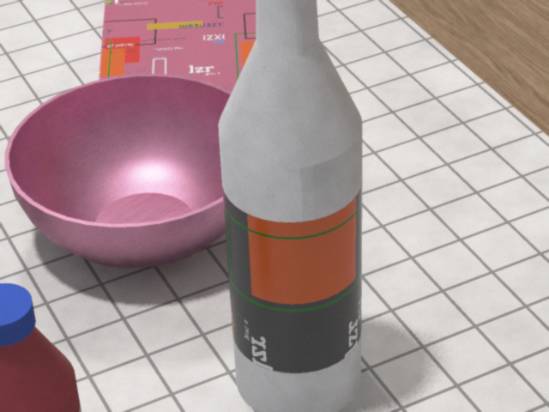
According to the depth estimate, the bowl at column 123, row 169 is 102.5 centimeters from the camera.
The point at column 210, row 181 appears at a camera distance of 100.8 centimeters.
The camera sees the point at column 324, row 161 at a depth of 73.2 centimeters.
